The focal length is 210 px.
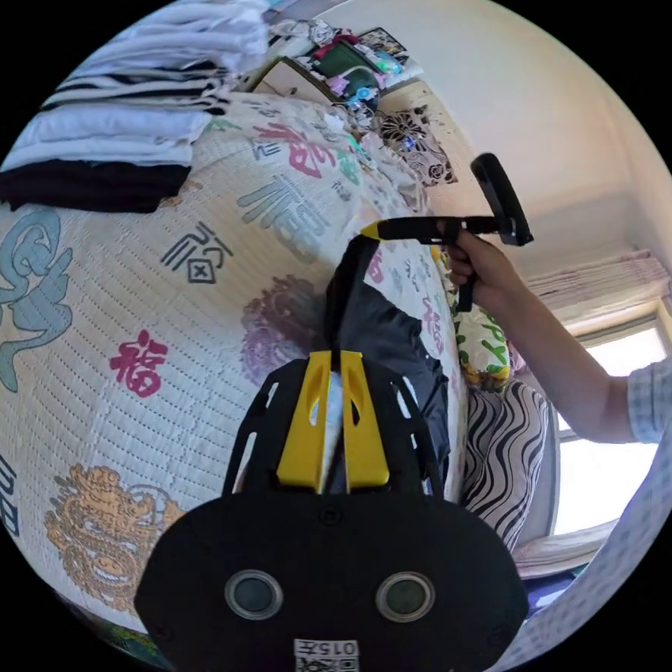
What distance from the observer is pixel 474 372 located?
986mm

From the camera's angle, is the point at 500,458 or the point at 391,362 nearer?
the point at 391,362

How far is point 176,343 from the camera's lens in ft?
0.52

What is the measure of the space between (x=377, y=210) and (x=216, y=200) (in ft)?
1.85

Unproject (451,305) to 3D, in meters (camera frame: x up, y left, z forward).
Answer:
(0.183, -0.665, 1.119)

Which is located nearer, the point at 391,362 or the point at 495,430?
the point at 391,362

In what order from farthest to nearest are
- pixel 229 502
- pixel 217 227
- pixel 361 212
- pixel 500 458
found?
pixel 500 458 > pixel 361 212 > pixel 217 227 > pixel 229 502

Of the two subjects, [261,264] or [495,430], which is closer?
[261,264]

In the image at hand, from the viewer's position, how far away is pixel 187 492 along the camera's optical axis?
0.421 feet

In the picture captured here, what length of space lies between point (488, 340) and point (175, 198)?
1.31 m

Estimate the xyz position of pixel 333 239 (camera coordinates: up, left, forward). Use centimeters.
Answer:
(18.2, 0.5, 37.9)

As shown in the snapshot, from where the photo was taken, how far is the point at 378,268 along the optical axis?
0.49 m

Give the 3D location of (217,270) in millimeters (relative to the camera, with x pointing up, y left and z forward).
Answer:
(71, 124, 201)

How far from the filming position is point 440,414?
1.841 ft

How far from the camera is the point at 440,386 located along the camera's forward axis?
1.966 ft

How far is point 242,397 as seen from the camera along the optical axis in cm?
19.4

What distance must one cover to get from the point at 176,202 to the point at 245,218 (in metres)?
0.09

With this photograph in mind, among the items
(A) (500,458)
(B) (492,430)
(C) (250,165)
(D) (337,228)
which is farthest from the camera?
(B) (492,430)

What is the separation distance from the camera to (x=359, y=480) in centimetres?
5.8

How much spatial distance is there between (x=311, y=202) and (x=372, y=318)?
249 mm

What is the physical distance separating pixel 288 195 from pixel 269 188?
0.04 meters

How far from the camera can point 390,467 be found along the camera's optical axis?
2.40 inches

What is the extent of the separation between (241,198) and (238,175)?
0.05 m
